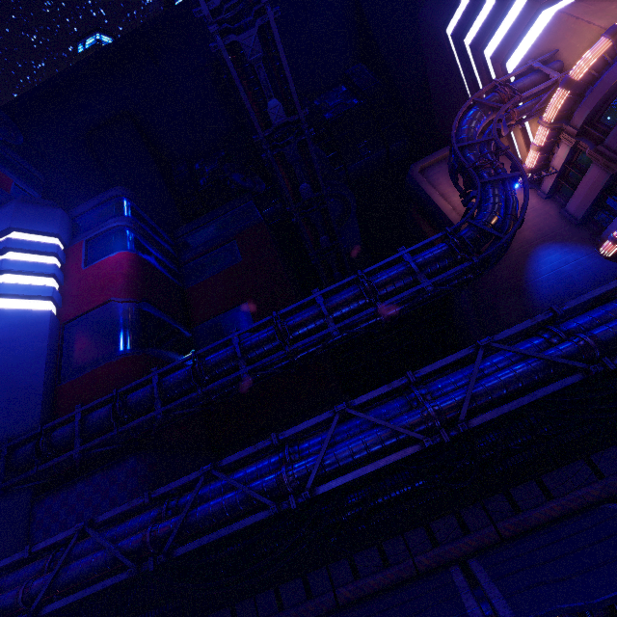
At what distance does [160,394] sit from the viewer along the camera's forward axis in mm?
16844

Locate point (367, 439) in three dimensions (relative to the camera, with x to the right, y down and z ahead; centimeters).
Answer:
(185, 408, 962)

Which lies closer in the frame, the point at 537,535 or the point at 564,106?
the point at 537,535

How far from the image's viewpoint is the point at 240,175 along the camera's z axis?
39.6 m

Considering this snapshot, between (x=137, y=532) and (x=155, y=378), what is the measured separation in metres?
7.48

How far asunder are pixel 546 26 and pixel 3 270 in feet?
139

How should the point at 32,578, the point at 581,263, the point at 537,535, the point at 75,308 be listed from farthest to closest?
the point at 75,308
the point at 581,263
the point at 32,578
the point at 537,535

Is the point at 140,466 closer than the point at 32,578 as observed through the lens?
No

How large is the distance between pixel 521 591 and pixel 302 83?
7021cm

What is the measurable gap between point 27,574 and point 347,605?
12.3m

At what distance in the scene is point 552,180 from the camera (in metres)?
21.6

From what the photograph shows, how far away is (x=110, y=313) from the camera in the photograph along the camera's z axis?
23594mm

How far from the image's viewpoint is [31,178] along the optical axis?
138 ft

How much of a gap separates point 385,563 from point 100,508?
1497 centimetres

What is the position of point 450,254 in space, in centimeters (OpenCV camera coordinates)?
(722, -272, 1566)

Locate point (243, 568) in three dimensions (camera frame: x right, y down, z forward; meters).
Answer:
(-2.71, 10.82, 12.85)

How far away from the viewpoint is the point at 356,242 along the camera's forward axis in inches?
1788

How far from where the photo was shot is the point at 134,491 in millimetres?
16156

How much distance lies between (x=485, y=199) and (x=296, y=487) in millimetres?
16577

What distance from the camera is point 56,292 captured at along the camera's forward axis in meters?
25.4

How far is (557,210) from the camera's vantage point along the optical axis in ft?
73.2

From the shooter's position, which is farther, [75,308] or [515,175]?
[75,308]

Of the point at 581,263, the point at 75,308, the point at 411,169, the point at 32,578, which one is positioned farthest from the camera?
the point at 411,169
